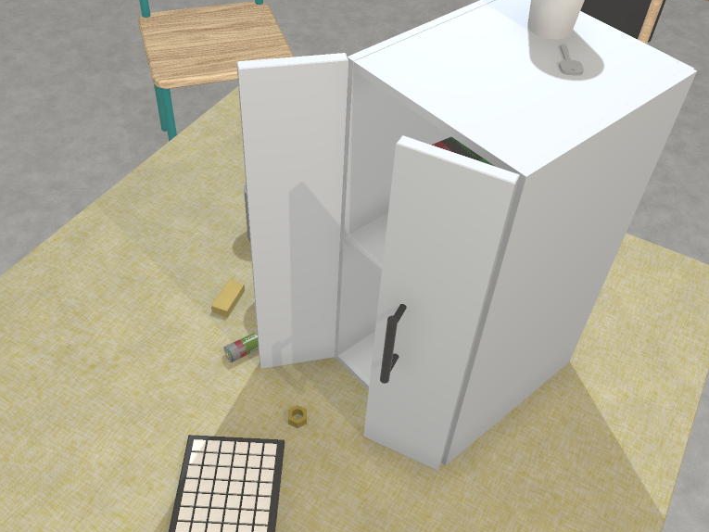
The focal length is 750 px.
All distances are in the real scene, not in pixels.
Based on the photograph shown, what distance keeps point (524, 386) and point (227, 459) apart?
16.43 inches

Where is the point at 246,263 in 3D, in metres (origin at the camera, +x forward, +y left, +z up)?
(1.245, 0.179, 0.004)

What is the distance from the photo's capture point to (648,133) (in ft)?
2.555

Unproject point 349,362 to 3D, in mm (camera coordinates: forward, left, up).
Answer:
(1105, 7, -143)

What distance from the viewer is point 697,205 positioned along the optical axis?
264.5 centimetres

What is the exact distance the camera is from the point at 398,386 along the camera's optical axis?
912mm

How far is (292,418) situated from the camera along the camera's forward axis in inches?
40.63

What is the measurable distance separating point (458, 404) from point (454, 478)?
14.8 cm

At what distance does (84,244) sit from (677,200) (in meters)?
2.136

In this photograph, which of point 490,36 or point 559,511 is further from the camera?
point 559,511

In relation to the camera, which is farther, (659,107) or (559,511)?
(559,511)

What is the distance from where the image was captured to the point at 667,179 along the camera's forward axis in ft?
8.977

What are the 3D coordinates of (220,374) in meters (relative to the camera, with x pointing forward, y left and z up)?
(1.091, 0.196, -0.159)

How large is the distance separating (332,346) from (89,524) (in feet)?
1.305

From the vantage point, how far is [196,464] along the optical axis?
0.977 meters

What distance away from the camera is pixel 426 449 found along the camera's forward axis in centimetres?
97.8

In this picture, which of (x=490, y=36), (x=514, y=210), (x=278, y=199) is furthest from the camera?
(x=278, y=199)

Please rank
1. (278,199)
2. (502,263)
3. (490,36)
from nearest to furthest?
(502,263)
(490,36)
(278,199)

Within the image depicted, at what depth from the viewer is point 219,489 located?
37.48 inches

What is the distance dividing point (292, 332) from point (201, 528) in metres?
0.285

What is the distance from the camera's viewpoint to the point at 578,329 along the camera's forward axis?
1060 millimetres

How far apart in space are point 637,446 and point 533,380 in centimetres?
16.8

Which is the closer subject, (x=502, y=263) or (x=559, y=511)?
(x=502, y=263)
